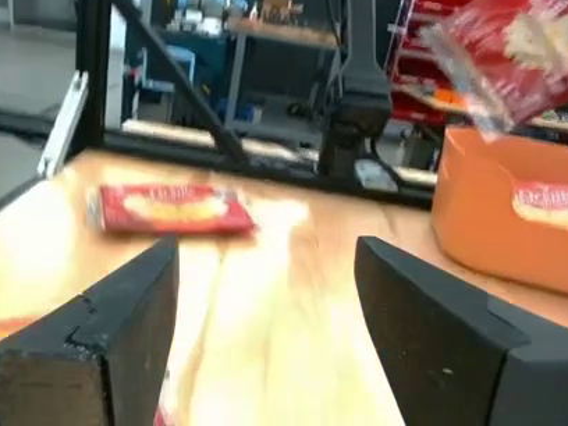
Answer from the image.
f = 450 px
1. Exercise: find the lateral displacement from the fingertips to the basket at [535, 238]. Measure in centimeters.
To be in line with the basket at [535, 238], the fingertips should slide 28.4 centimeters to the right.
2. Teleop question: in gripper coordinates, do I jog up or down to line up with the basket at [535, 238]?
For pointing at the basket at [535, 238], the required vertical shift in the gripper's own frame is down.
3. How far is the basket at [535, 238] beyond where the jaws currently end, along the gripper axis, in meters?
The gripper's remaining advance to be level with the basket at [535, 238] is 0.278 meters.
